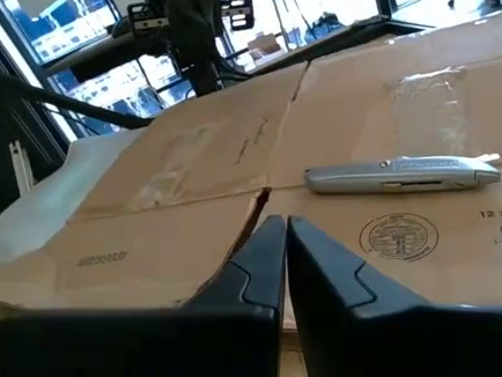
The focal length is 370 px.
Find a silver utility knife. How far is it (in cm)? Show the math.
Location: (403, 175)
Endpoints: (304, 178), (498, 171)
Apparent size = √((498 − 304)² + (178 − 171)²) = 194 px
Real size ≈ 14.2 cm
Depth = focal length × real size ÷ apparent size = 370 × 14.2 ÷ 194 = 27.1 cm
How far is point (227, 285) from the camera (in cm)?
6.5
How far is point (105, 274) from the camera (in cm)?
36.6
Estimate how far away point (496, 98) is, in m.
0.333
